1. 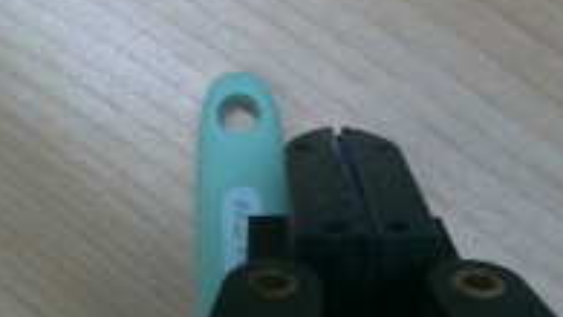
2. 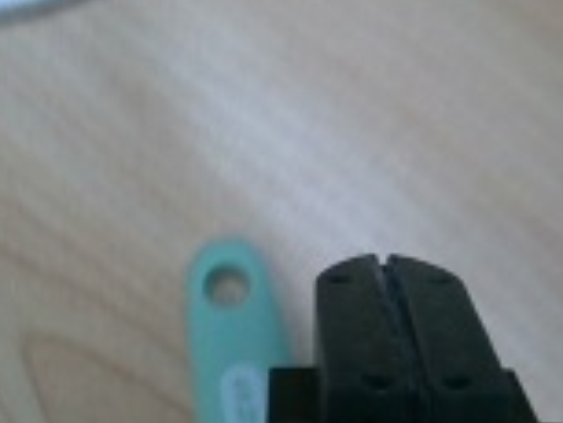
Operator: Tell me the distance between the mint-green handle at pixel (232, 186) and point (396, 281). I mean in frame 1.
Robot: Approx. 40 mm.
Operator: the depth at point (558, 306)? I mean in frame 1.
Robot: Approx. 117 mm.
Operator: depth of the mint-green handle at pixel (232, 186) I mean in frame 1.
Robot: Approx. 109 mm.
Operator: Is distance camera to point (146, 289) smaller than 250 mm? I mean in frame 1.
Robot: Yes.
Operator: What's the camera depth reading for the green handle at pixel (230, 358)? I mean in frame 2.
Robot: Approx. 130 mm.
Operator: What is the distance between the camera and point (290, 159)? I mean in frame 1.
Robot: Approx. 94 mm.
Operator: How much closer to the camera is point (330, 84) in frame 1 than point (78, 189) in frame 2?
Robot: 24 mm.
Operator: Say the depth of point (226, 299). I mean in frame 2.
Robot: Approx. 138 mm.
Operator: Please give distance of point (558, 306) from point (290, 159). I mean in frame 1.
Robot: Approx. 61 mm.
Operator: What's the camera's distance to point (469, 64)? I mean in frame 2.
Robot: Approx. 151 mm.
